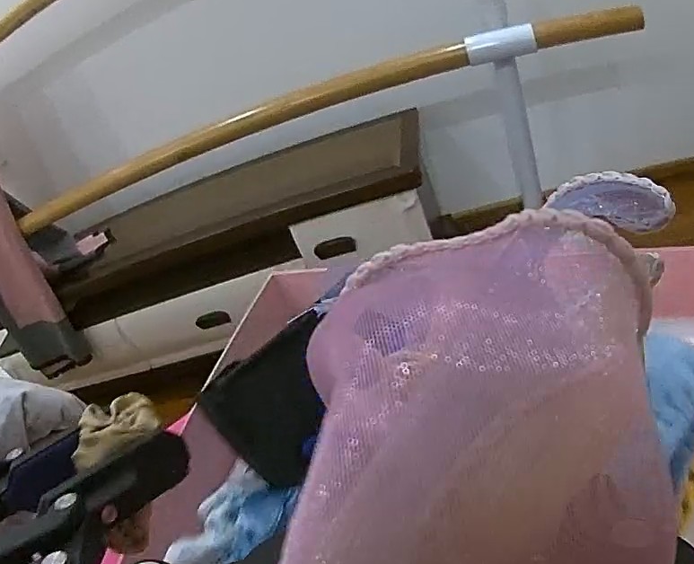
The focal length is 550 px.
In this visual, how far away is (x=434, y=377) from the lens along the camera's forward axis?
0.066m

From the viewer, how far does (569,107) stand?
131.9 centimetres

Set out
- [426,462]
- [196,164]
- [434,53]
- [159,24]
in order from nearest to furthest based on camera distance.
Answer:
[426,462]
[434,53]
[159,24]
[196,164]

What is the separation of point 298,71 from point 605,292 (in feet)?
4.475

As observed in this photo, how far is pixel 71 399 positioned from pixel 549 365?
79.3 centimetres

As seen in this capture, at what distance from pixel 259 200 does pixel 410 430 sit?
125.1cm

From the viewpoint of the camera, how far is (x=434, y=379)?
0.216 ft

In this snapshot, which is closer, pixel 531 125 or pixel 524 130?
pixel 524 130

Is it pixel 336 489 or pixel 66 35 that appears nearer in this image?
pixel 336 489

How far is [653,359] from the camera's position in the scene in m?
0.180

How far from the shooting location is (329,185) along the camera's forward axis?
3.906 ft

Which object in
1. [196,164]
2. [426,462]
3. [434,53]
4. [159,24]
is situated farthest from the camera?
[196,164]

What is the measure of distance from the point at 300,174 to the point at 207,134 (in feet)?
0.832

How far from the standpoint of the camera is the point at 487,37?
92.9cm

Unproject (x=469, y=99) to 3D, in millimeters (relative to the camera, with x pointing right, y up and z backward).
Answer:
(299, 468, -1334)

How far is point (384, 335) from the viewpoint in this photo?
0.251 ft

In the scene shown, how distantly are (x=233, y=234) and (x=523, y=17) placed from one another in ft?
2.793

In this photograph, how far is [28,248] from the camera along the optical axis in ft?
4.349

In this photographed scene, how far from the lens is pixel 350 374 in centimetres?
7.6

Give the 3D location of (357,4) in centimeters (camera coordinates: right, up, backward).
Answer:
(0.0, 65.1, -120.0)

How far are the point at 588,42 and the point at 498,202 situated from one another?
52.3 cm

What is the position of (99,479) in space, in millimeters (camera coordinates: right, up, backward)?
(-80, -59, -154)

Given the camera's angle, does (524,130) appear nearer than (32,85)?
Yes
